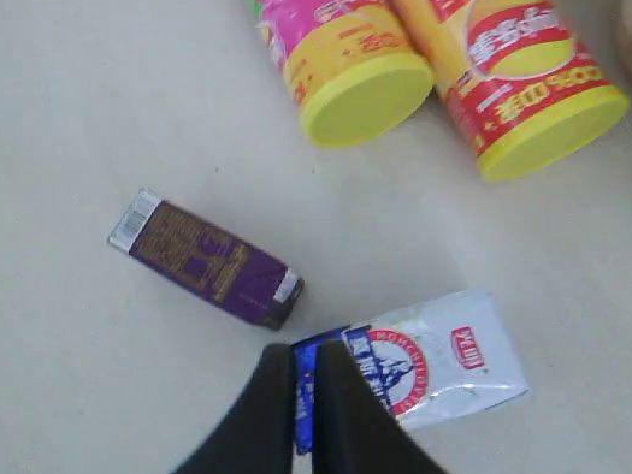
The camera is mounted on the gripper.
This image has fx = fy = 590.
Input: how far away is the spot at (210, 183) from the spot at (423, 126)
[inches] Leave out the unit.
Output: 4.9
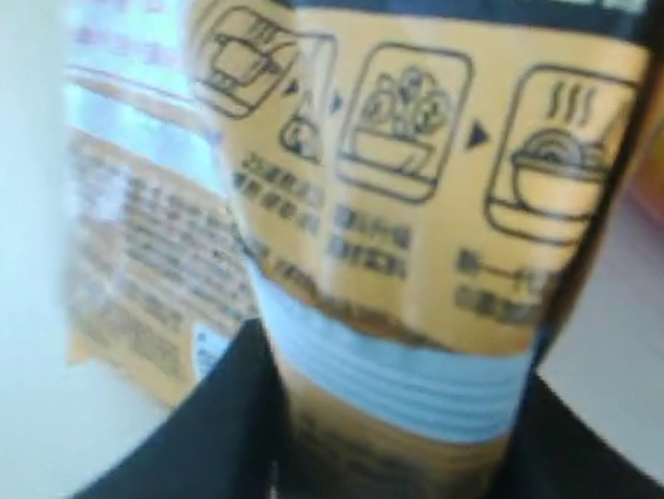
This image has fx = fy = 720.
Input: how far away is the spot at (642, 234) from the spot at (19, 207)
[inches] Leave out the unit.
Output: 7.6
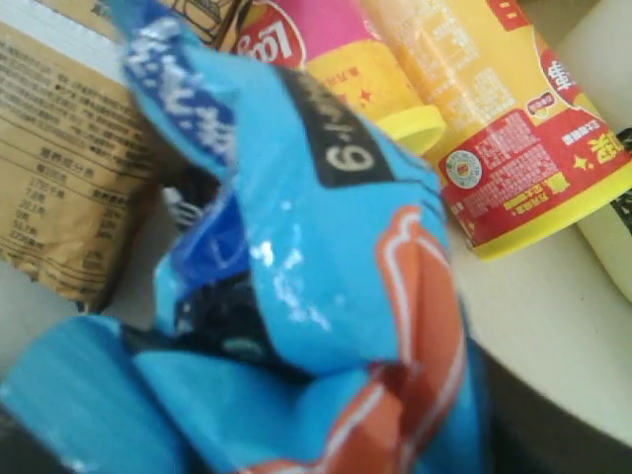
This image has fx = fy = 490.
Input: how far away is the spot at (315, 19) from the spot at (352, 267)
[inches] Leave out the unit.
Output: 4.3
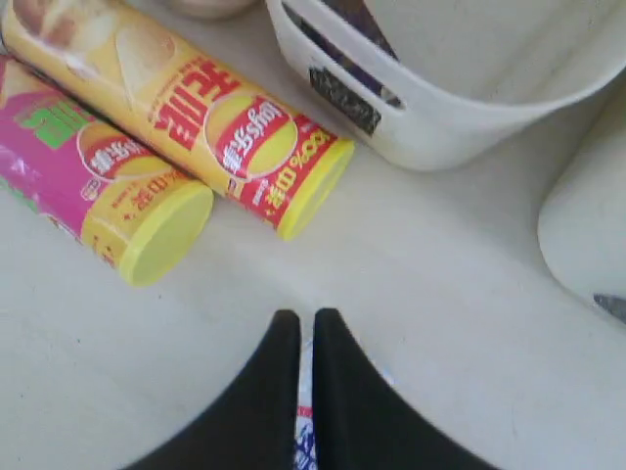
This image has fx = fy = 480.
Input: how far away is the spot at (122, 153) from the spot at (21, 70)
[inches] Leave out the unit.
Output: 3.4
